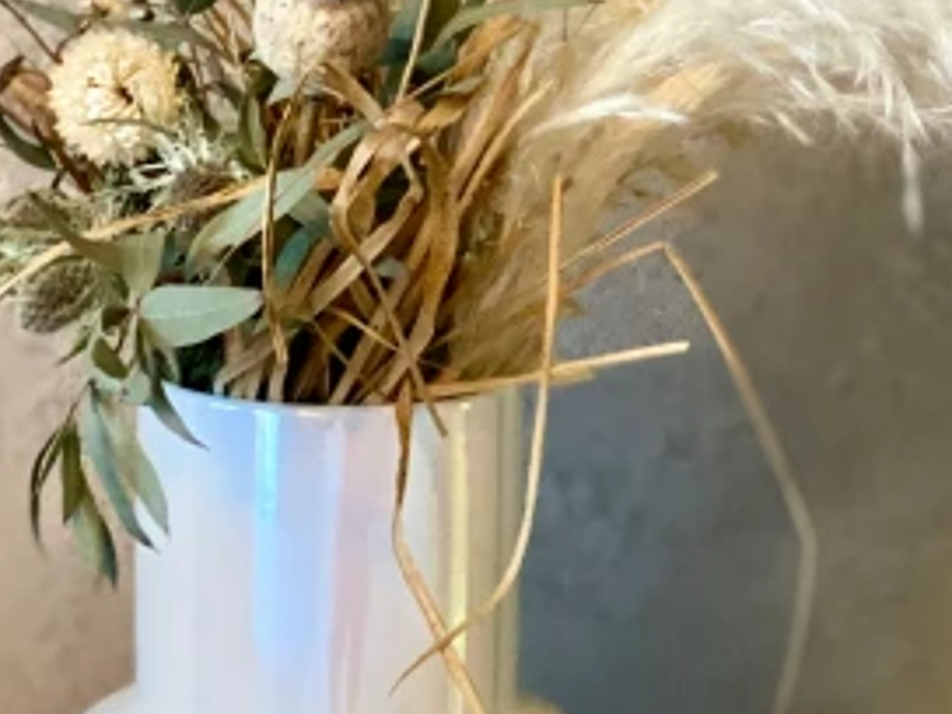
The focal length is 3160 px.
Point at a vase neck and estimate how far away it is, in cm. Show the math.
Location: (327, 572)
Endpoints: (138, 649), (523, 491)
Size in pixels = √((523 - 138)² + (649 - 491)²) = 416 px
Real size ≈ 12.1 cm
Depth = focal length · real size / size in pixels = 3160 · 12.1 / 416 = 91.9 cm
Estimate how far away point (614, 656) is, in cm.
114.0
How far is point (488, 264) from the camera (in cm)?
92.9
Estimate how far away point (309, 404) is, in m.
0.921
